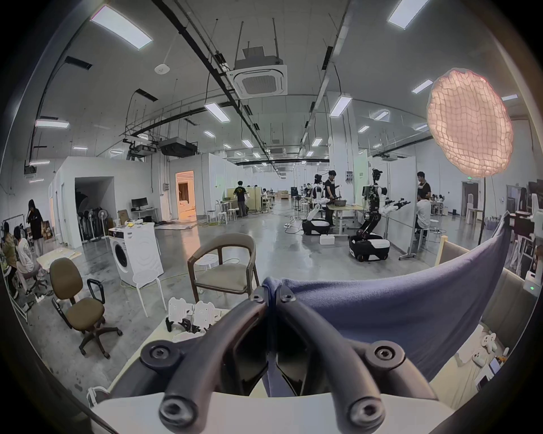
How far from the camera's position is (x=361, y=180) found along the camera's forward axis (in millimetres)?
3649

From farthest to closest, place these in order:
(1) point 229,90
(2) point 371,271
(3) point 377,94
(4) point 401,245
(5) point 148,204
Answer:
(5) point 148,204 → (3) point 377,94 → (1) point 229,90 → (4) point 401,245 → (2) point 371,271

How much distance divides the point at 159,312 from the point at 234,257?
1.885m

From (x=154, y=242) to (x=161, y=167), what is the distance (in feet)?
18.844

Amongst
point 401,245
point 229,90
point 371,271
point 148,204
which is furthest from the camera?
point 148,204

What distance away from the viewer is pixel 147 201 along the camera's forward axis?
5.653 m

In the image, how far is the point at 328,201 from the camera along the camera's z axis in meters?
3.918

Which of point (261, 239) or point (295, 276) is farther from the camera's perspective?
point (261, 239)

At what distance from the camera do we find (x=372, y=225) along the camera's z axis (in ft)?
7.718

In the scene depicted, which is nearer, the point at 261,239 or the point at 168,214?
the point at 261,239

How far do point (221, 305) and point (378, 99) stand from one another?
26.071ft

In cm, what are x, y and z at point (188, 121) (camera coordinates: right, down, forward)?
(-359.1, -412.8, 547.2)

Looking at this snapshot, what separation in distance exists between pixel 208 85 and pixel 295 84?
2885mm

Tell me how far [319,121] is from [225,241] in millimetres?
6446

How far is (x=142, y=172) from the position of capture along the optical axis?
17.650ft

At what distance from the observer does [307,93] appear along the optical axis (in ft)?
15.440

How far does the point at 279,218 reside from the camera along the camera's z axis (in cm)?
624.5

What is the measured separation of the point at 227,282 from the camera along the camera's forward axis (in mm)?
1282

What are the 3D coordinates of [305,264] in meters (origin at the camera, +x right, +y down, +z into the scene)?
(0.552, 0.778, 2.550)

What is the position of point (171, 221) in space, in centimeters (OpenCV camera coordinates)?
(-444.1, 18.8, 623.4)

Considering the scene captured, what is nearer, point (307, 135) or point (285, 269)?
point (285, 269)

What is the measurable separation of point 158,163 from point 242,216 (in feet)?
15.193

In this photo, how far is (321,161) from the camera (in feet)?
21.953
